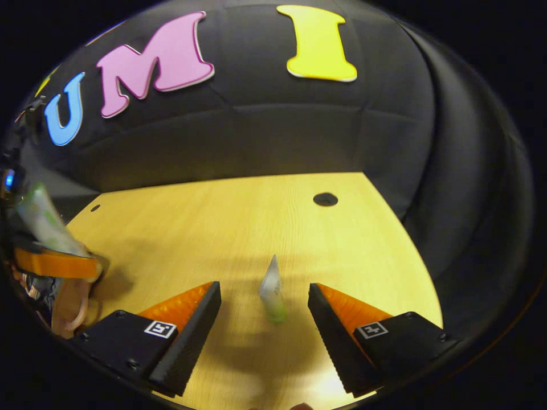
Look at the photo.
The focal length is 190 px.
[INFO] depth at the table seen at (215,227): 0.363 metres
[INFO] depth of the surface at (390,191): 0.602 metres
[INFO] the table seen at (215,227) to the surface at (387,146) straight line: 0.561 metres
